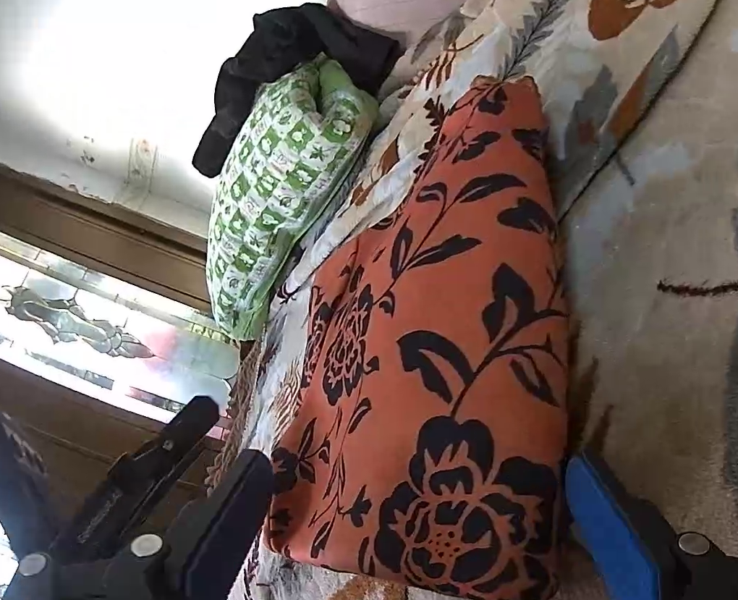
How far is the point at (131, 465) from the orange cloth at pixel (451, 371)? No need to be exact.
15 cm
How far is the point at (415, 517) from the point at (694, 454)? No need to be exact.
10 cm
How far is the point at (710, 460) from the point at (235, 79)? No need to be exact.
87 cm
How far is the point at (475, 200) from the point at (63, 340)? No need to be exact.
129 cm
If I'm looking through this camera, how far away is the orange cloth at pixel (451, 371)? No need to be exact.
16 cm
What's the z-distance of the point at (235, 79) from the camera? No need to be exact.
74 cm
